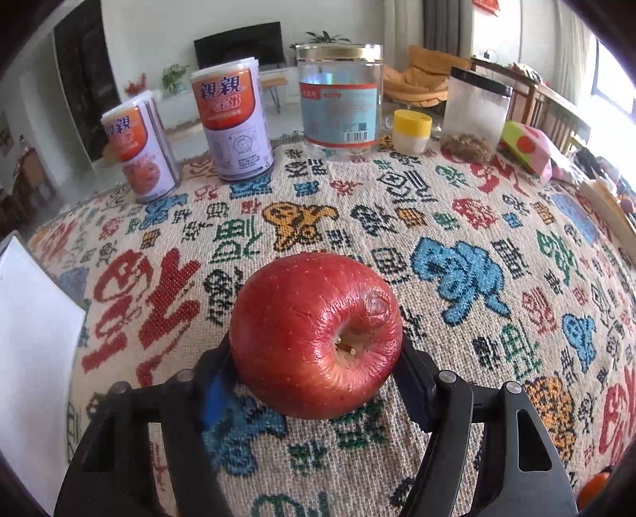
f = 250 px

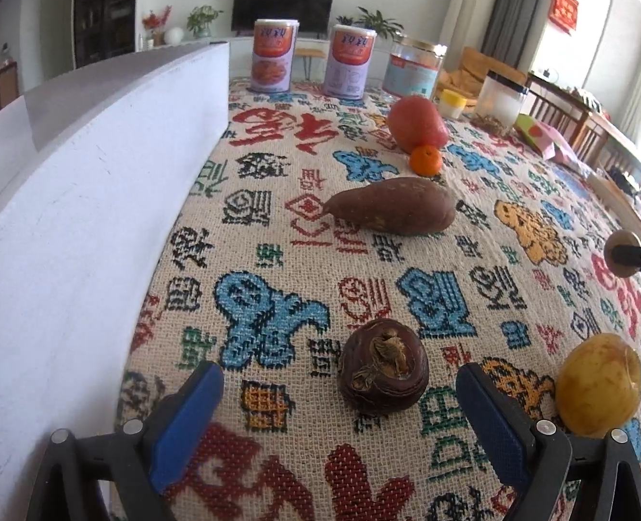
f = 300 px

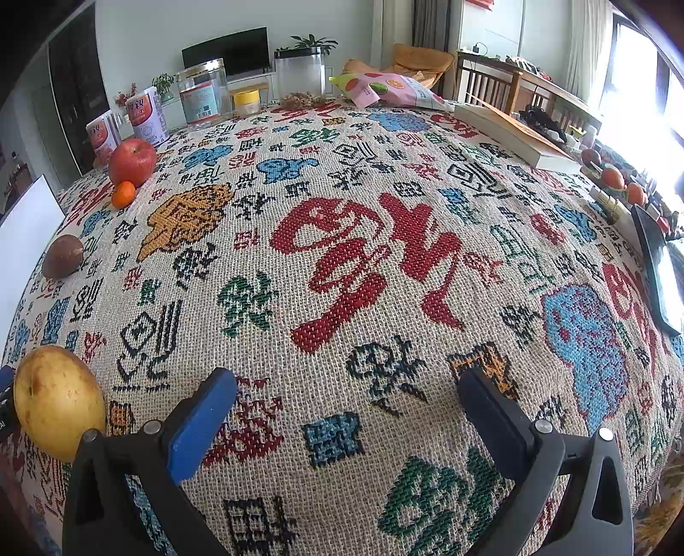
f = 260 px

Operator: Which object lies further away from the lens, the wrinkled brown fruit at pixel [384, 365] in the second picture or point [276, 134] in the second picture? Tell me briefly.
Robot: Point [276, 134] in the second picture is more distant.
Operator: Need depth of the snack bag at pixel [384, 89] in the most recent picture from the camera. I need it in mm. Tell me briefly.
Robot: About 328 millimeters.
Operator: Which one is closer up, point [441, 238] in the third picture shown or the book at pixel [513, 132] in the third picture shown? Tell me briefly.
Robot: point [441, 238] in the third picture shown
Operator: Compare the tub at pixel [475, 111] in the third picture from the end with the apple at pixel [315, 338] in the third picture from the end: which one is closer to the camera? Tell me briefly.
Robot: The apple is the nearer one.
